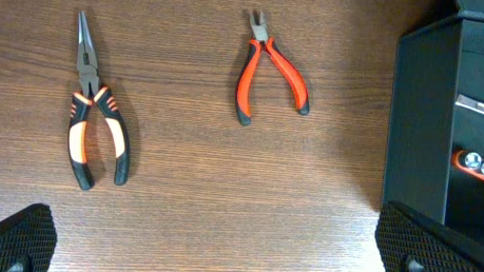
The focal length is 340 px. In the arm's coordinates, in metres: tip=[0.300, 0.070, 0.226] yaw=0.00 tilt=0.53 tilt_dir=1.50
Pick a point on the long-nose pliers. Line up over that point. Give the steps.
Long-nose pliers: at (88, 78)
Spot straight below the gripper: (205, 151)
Offset right in the picture ≈ -0.109 m
Offset up in the picture ≈ 0.066 m
Picture right, in the arm's axes = (cos(yaw), sin(yaw)) = (cos(0.00), sin(0.00)) = (1.000, 0.000)
Picture up, in the arm's axes = (-sin(yaw), cos(yaw)) = (0.000, 1.000)
Move = offset right × picture right + offset up × picture up = -0.109 × (1.000, 0.000) + 0.066 × (0.000, 1.000) = (-0.109, 0.066) m
Goal = tip + move = (0.300, 0.070) + (-0.109, 0.066) = (0.191, 0.136) m
Length of the move = √((-0.109)² + 0.066²) = 0.127 m
Already lined up (within 0.02 m)? 0.127 ≥ 0.02, so no
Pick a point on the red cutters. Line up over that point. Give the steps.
Red cutters: at (286, 70)
Spot straight below the gripper: (205, 151)
Offset right in the picture ≈ 0.076 m
Offset up in the picture ≈ 0.078 m
Picture right, in the arm's axes = (cos(yaw), sin(yaw)) = (cos(0.00), sin(0.00)) = (1.000, 0.000)
Picture up, in the arm's axes = (-sin(yaw), cos(yaw)) = (0.000, 1.000)
Move = offset right × picture right + offset up × picture up = 0.076 × (1.000, 0.000) + 0.078 × (0.000, 1.000) = (0.076, 0.078) m
Goal = tip + move = (0.300, 0.070) + (0.076, 0.078) = (0.376, 0.148) m
Length of the move = √(0.076² + 0.078²) = 0.109 m
Already lined up (within 0.02 m)? 0.109 ≥ 0.02, so no
